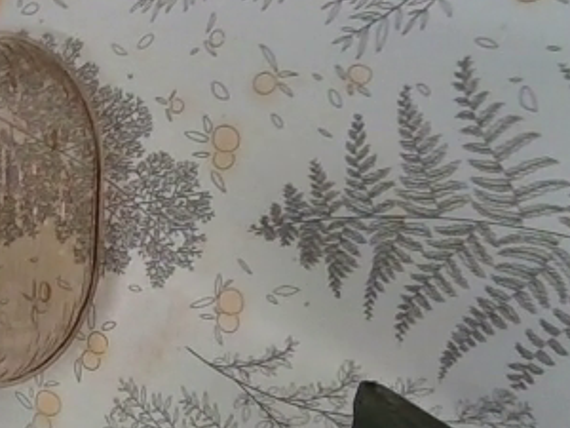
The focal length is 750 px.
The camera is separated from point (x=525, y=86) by 25.0 cm.
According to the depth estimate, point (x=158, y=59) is 29.2 cm from the camera.
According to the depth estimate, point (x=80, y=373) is 29.4 cm from the camera.
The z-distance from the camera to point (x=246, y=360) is 27.2 cm.
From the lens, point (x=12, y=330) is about 30.6 cm away.
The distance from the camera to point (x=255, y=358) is 27.1 cm.
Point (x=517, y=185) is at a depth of 24.8 cm.
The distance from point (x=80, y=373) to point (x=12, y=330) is 3.9 cm.
